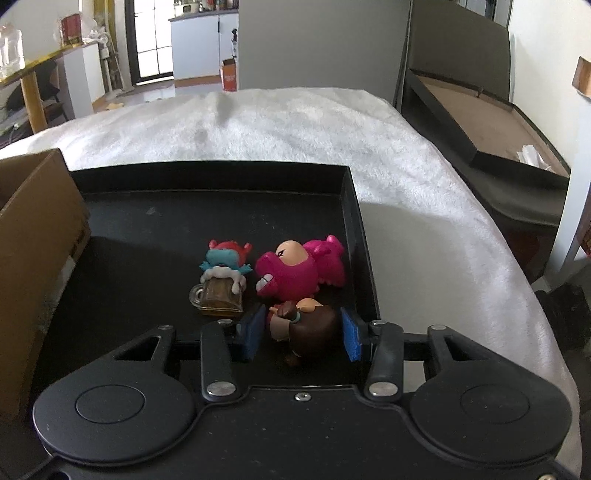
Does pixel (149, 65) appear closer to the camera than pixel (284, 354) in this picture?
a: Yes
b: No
b
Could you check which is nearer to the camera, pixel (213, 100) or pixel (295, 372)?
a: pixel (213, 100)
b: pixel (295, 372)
b
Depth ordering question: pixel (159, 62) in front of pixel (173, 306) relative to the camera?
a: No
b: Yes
a
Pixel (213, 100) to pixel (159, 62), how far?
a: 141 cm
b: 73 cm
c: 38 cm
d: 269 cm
d
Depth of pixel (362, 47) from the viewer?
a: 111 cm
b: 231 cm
a
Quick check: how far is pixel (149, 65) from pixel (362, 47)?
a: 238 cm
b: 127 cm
a
